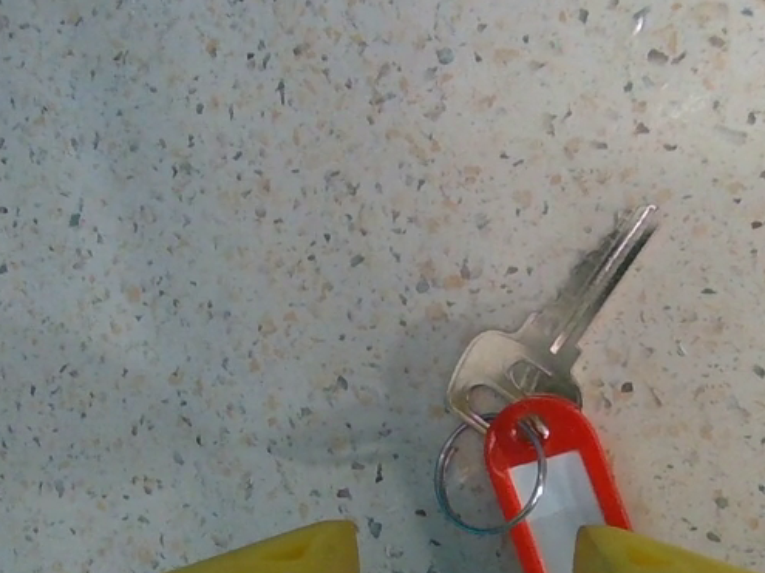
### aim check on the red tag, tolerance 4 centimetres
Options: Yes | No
Yes

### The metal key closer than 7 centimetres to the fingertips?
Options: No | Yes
Yes

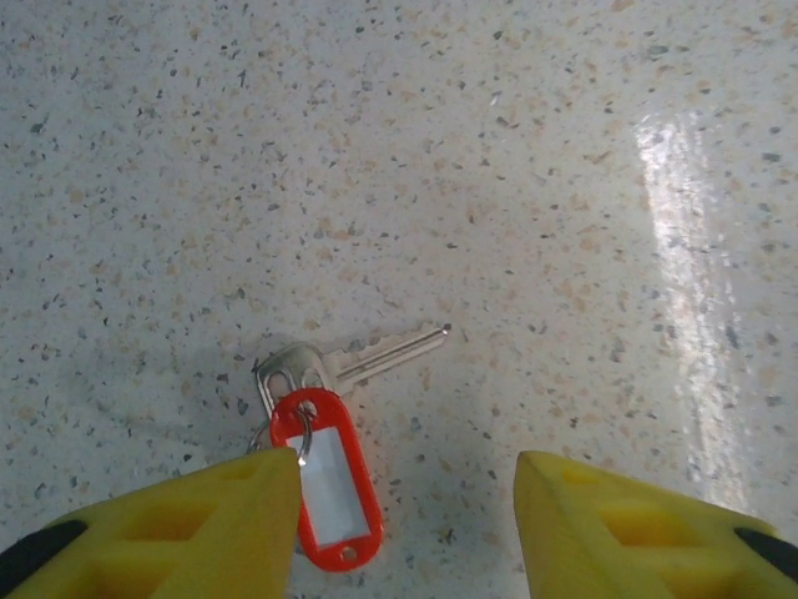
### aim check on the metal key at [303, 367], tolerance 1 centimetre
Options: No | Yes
No

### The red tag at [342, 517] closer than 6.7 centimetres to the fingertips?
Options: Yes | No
Yes

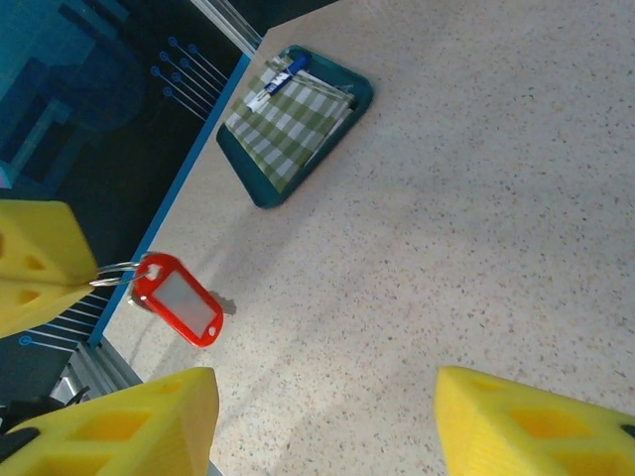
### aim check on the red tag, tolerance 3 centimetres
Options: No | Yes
No

